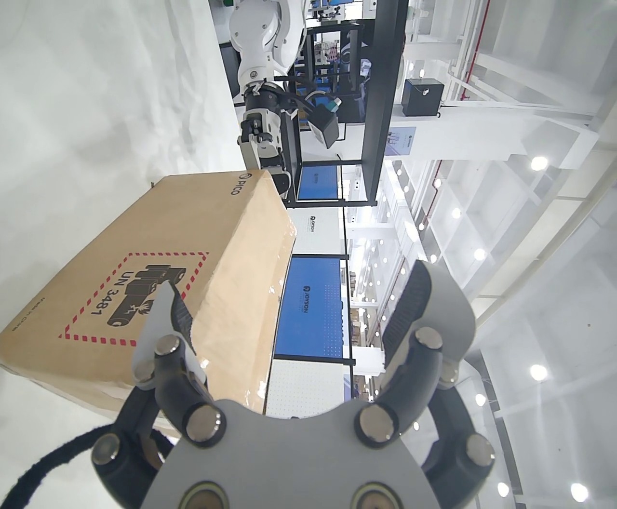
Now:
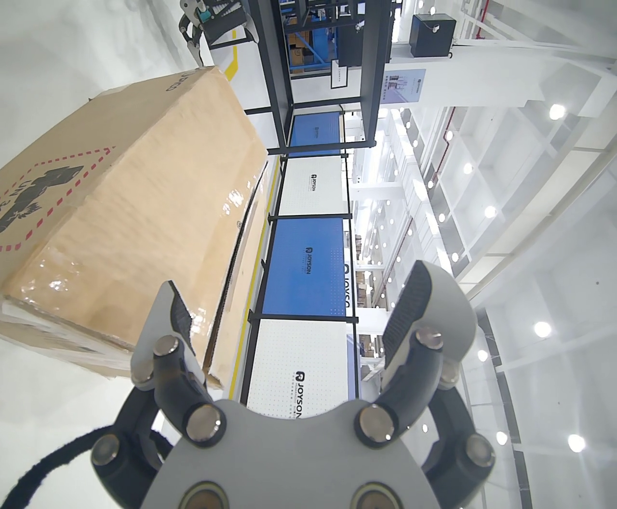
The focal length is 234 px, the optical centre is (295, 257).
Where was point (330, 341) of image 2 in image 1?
[326, 385]
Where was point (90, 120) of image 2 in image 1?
[169, 214]
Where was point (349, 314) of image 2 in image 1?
[346, 356]
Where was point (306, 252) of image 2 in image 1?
[303, 290]
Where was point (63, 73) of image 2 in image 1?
[137, 164]
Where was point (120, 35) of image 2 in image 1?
[178, 125]
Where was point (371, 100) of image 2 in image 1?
[372, 165]
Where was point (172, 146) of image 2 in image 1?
[243, 247]
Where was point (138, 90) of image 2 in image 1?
[203, 186]
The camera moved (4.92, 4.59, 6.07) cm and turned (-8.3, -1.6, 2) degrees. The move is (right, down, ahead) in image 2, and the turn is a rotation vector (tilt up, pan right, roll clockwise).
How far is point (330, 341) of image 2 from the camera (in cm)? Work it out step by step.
Match in image 1: (326, 385)
Lens distortion: small
Corrected for the turn = (326, 385) rotated by (8.3, 1.6, -2) degrees = (334, 343)
Shift in x = 334 - 330 = 4 px, too small to triangulate
Depth by eye ≈ 235.0 cm
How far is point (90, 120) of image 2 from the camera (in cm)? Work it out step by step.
Match in image 1: (169, 214)
Lens distortion: too large to triangulate
Depth by eye ≈ 20.7 cm
